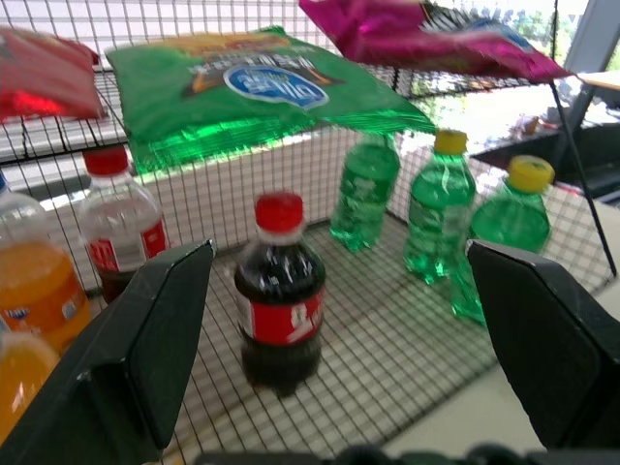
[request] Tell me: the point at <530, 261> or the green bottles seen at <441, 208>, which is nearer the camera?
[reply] The point at <530, 261>
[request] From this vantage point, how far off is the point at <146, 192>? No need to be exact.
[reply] 30 centimetres
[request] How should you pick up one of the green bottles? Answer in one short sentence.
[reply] Grip it gently around the middle and keep it upright so the soft plastic isn't crushed.
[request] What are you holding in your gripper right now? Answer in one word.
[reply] Nothing
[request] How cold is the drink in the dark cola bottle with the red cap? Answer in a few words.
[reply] Can't tell from a photo.
